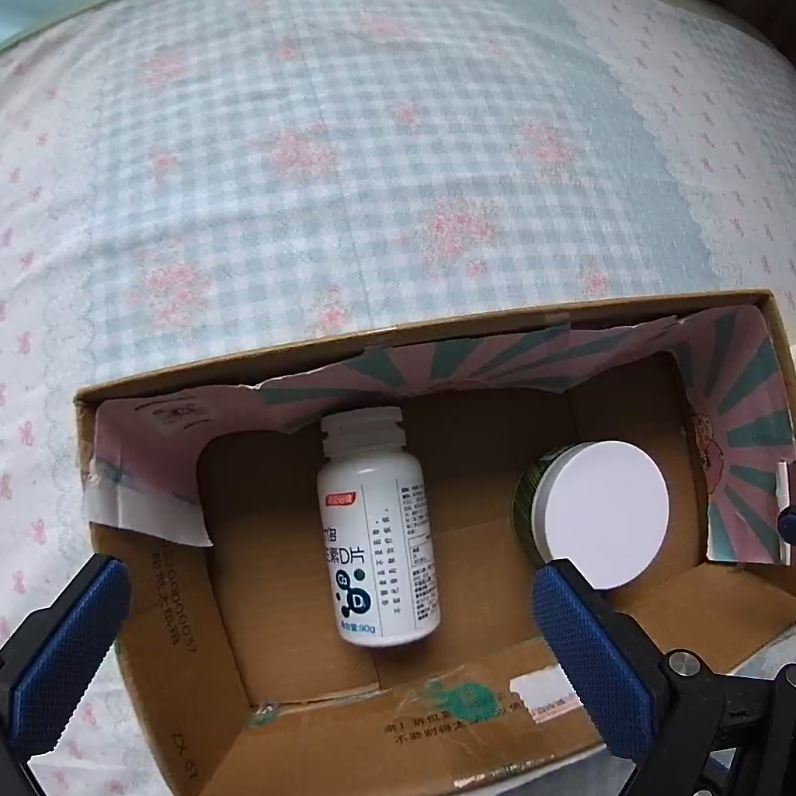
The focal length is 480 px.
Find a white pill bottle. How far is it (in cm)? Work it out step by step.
Pixel: (373, 505)
Opposite edges: (361, 410), (391, 645)
Apparent size = sqrt((391 - 361)^2 + (645 - 410)^2) = 237 px
Physical size: about 10.5 cm
Distance = focal length * physical size / apparent size = 480 * 10.5 / 237 = 21.3 cm
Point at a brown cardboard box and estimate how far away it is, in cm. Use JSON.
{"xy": [262, 715], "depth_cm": 21.6}
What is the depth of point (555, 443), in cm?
24.2
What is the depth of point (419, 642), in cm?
23.3
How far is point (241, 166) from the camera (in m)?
0.269
